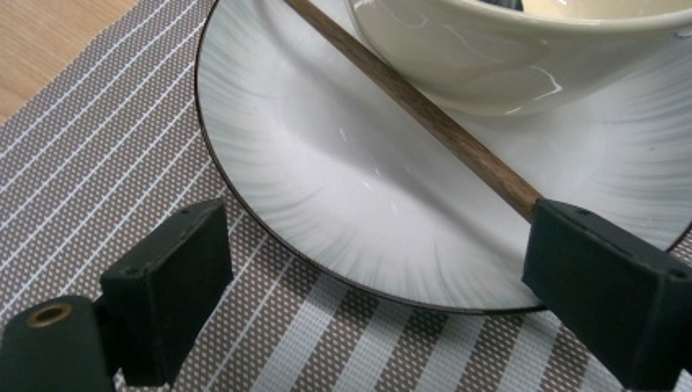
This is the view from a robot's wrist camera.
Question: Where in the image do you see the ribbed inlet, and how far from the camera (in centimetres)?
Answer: I don't see the ribbed inlet anywhere in the frame.

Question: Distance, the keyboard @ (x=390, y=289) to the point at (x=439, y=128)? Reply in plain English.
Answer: I can't tell, because I don't see any keyboard.

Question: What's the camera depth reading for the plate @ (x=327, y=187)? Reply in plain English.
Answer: The plate @ (x=327, y=187) is at a depth of 12.9 cm.

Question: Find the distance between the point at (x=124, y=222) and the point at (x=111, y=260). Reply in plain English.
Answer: The direct distance between the point at (x=124, y=222) and the point at (x=111, y=260) works out to 1.5 cm.

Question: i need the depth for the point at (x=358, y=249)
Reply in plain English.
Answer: The z-distance from the camera to the point at (x=358, y=249) is 11.3 cm.

